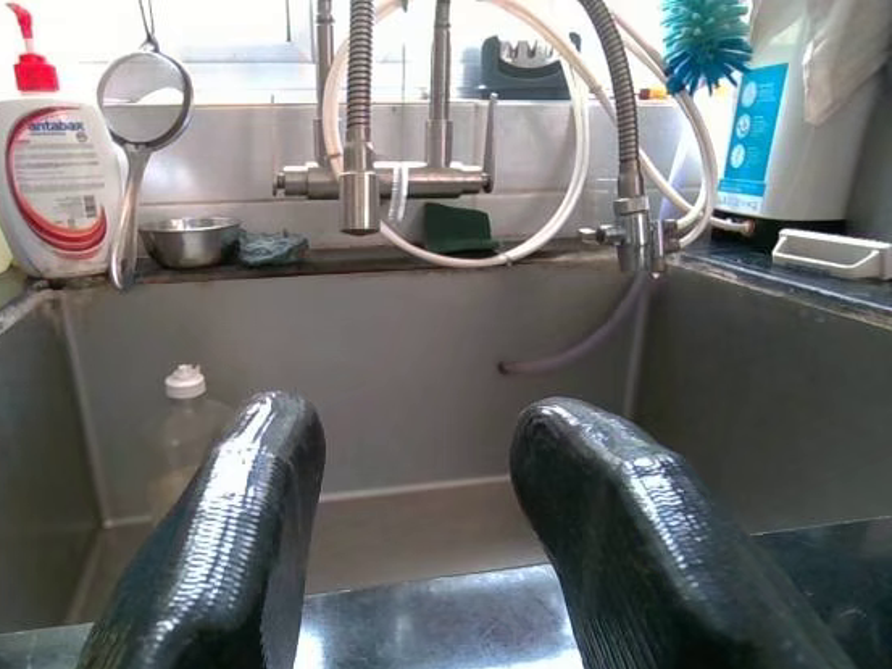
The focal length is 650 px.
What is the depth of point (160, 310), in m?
0.527
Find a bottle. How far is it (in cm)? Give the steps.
Pixel: (50, 160)
Edge pixels: (41, 55), (65, 276)
Size in pixels = sqrt((65 - 41)^2 + (276 - 55)^2) = 222 px
Physical size ≈ 16.0 cm
Distance = focal length * physical size / size in pixels = 650 * 16.0 / 222 = 46.8 cm
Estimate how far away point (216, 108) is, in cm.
54.3
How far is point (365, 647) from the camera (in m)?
0.127
